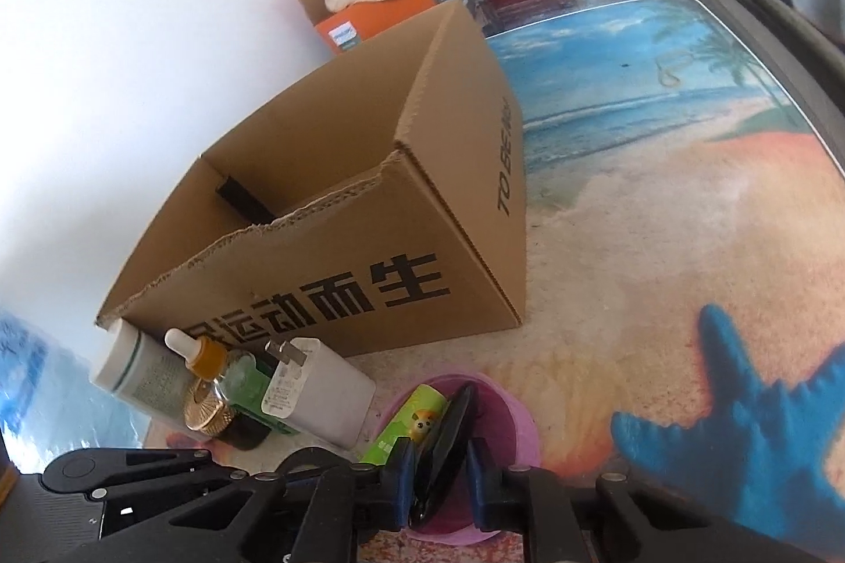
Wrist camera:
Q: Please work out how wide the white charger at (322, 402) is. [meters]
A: 0.05 metres, roughly.
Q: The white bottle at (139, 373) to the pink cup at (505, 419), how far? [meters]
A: They're about 0.24 metres apart.
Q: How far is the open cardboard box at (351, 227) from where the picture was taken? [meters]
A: The camera is 0.15 metres from the open cardboard box at (351, 227).
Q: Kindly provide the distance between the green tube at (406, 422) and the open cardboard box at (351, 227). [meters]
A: I get 0.07 metres.
